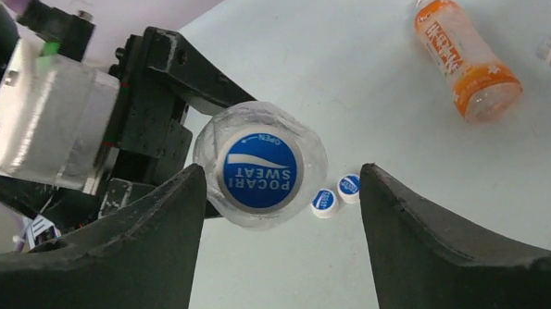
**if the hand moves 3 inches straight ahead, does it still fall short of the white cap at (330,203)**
yep

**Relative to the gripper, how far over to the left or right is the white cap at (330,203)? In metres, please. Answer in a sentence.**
The lateral move that lines the hand up with the white cap at (330,203) is 0.052 metres to the right.

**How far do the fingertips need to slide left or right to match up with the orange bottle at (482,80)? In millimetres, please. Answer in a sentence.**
The lateral offset of the orange bottle at (482,80) from the gripper fingertips is 211 millimetres to the right.

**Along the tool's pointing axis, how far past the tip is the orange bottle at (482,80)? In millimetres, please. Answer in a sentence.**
Moving straight along its axis, the tool tip reaches the level of the orange bottle at (482,80) after 220 millimetres.

